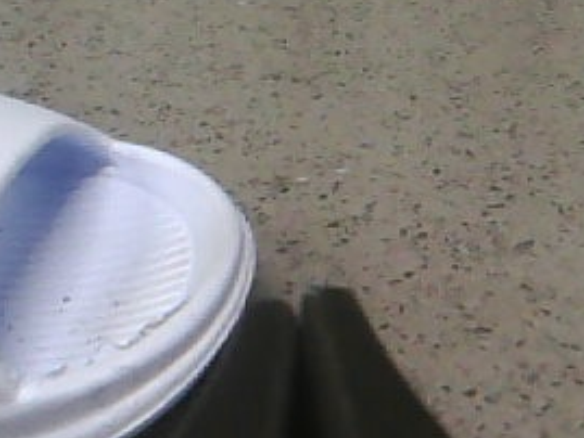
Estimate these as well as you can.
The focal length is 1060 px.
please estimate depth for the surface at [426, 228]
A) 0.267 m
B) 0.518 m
A
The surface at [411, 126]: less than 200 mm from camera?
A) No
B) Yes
A
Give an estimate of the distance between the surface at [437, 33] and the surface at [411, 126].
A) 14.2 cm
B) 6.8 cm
B
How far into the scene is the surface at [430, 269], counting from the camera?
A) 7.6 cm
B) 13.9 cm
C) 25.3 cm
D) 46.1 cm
C
